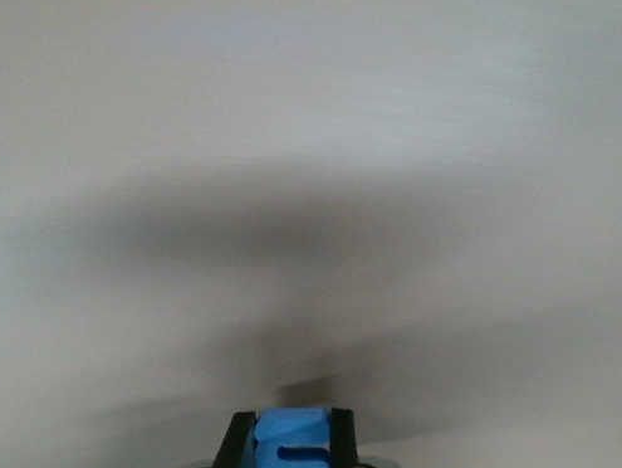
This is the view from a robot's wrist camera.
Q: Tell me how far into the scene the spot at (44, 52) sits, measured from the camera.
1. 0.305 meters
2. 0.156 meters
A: 2.
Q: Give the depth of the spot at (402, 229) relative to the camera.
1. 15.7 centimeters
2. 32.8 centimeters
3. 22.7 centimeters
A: 1.
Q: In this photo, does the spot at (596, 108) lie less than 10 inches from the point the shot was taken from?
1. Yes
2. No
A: 1.
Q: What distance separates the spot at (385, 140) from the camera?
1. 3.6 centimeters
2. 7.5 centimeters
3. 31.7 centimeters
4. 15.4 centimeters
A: 4.
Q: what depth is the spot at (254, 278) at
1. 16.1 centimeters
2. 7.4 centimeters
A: 1.
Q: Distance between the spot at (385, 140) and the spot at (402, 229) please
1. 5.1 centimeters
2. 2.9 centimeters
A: 2.
